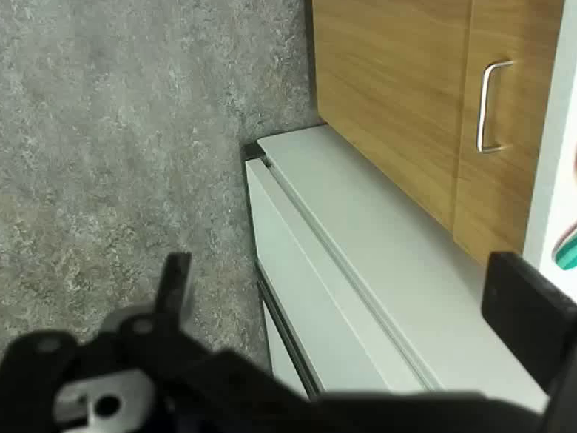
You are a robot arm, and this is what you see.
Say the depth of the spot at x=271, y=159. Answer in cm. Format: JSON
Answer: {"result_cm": 124}
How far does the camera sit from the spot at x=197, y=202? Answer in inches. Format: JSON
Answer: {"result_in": 57}
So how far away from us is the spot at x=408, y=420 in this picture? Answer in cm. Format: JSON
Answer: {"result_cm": 9}
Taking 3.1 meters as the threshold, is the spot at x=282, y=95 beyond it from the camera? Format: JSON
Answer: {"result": false}
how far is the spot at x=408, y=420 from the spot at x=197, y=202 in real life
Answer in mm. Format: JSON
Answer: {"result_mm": 1370}
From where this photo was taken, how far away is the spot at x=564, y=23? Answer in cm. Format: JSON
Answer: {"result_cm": 52}
